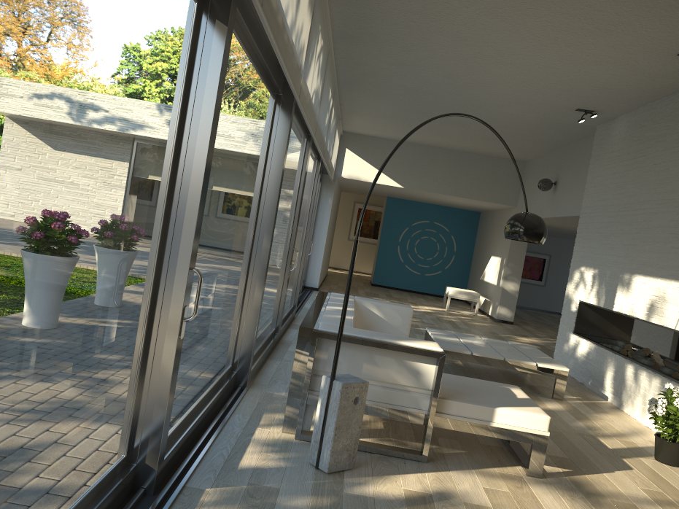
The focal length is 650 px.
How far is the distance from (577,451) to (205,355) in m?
2.68

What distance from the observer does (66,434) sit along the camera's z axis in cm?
204

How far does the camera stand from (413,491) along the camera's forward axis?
3.26 meters

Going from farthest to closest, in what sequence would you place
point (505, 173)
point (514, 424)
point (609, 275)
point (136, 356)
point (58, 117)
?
point (505, 173) > point (609, 275) > point (514, 424) > point (136, 356) > point (58, 117)

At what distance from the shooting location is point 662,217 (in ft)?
19.6

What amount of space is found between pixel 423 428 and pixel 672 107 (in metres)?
4.06

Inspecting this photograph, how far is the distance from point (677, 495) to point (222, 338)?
293cm

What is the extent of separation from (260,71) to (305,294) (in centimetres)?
790

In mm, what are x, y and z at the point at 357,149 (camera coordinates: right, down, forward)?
(329, -1969, 12173)

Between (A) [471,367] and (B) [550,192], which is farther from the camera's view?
(B) [550,192]

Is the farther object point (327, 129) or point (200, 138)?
point (327, 129)

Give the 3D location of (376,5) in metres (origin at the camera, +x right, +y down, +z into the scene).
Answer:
(0.30, -1.99, 5.17)

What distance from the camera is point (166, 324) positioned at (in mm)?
2728

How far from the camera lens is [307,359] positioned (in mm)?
3794

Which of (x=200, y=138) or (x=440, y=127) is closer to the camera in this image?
(x=200, y=138)

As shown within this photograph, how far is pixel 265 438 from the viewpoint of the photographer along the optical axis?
12.0 ft

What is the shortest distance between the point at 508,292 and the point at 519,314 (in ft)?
9.00

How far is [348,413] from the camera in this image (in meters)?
3.33

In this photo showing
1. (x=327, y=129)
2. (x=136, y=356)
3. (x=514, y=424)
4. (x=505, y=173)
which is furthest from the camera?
(x=505, y=173)

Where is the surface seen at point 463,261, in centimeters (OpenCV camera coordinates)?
(299, 17, 1564)

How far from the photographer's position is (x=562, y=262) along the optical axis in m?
16.7

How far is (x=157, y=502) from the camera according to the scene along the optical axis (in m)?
2.65

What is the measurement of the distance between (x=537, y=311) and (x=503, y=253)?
4596 millimetres
